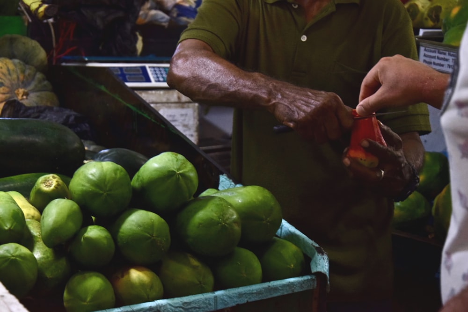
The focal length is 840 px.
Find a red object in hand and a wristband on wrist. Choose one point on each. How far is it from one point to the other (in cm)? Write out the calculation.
Red object in hand: at (362, 134), depth ≈ 154.2 cm
Wristband on wrist: at (409, 185), depth ≈ 166.7 cm
Difference across the image ≈ 14.9 cm
Depth difference = 166.7 − 154.2 = 12.5 cm
Distance = √(difference across the image² + depth difference²) = √(14.9² + 12.5²) = 19.4 cm
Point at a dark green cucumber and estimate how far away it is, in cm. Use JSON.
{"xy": [122, 158], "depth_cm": 166.8}
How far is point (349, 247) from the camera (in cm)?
180.2
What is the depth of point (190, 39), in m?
1.696
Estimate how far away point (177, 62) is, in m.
1.671
